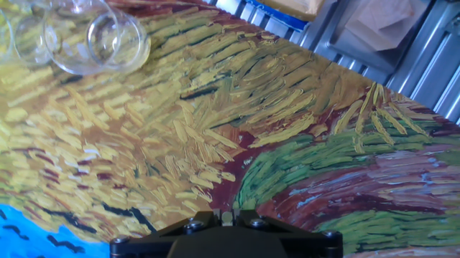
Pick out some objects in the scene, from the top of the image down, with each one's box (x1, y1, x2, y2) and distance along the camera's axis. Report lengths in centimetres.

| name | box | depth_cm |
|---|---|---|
| brown paper | [345, 0, 426, 51] | 37.2 |
| clear glass cup | [43, 0, 150, 75] | 48.2 |
| clear glass cup | [0, 9, 50, 66] | 49.7 |

